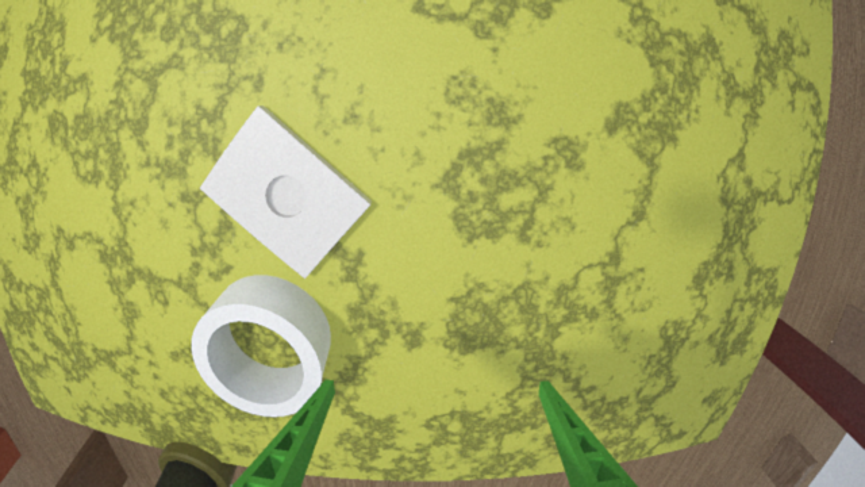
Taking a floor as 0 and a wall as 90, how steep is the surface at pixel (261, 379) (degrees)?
90
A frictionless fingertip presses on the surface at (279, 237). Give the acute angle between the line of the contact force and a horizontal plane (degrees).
90
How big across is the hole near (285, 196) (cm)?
3
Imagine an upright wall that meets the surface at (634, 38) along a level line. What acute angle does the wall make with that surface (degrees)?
90
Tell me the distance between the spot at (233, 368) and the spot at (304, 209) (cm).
15
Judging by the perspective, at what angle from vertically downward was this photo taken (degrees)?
20
